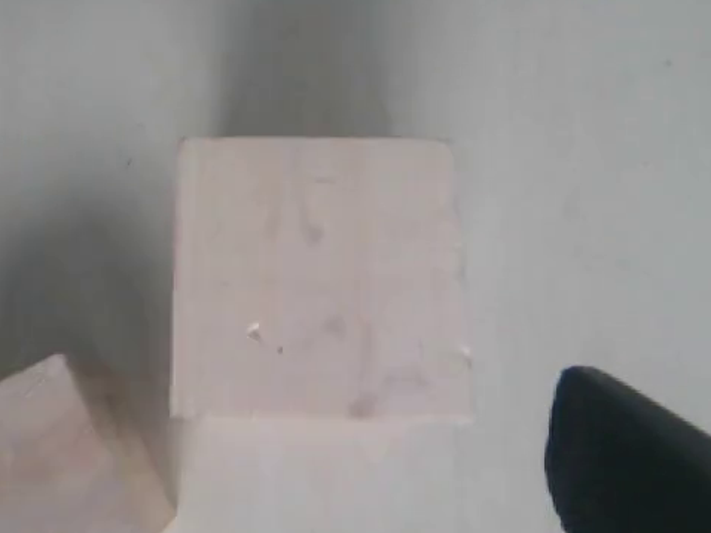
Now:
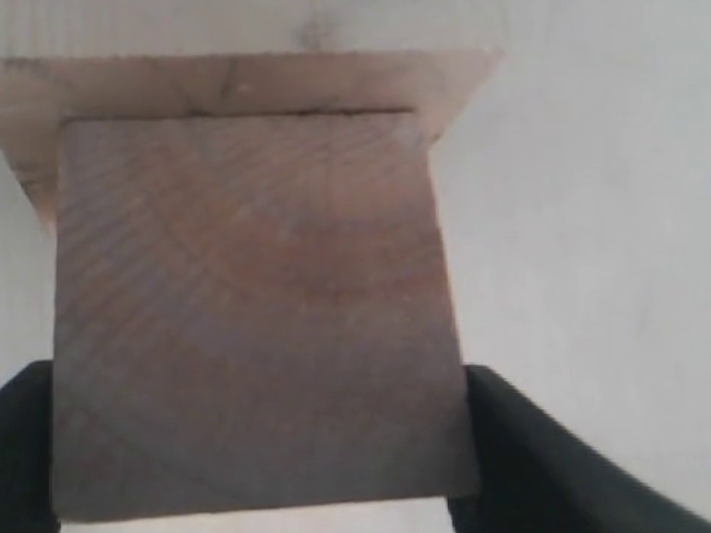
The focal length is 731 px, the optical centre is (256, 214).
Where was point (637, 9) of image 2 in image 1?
[613, 234]
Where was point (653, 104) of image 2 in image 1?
[619, 311]
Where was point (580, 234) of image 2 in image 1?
hidden
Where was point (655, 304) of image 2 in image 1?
hidden
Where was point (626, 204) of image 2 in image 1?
hidden
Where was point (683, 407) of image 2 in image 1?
out of view
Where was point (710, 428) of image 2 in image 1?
out of view
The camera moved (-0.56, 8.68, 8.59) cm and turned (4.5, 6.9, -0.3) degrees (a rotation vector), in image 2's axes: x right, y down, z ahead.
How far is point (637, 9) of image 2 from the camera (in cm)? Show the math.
Match in image 1: (613, 234)
Lens distortion: small
Without the rotation = (613, 234) rotated by (-4.5, -6.9, 0.3) degrees = (511, 291)
Parallax in y = 291 − 9 = 282 px
Pixels from centre = 291 − 214 = 77 px
Depth = (focal length × move down − pixels from centre × move ahead) / parallax = (731 × 8.68 − 77 × 8.59) / 282 = (6345.08 − 661.43) / 282 = 5683.65 / 282 = 20.2 cm
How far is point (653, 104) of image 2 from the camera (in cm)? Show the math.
Match in image 1: (619, 311)
Lens distortion: small
Without the rotation = (619, 311) rotated by (-4.5, -6.9, 0.3) degrees = (518, 365)
Parallax in y = 365 − 104 = 261 px
Pixels from centre = 365 − 214 = 151 px
Depth = (focal length × move down − pixels from centre × move ahead) / parallax = (731 × 8.68 − 151 × 8.59) / 261 = (6345.08 − 1297.09) / 261 = 5047.99 / 261 = 19.3 cm
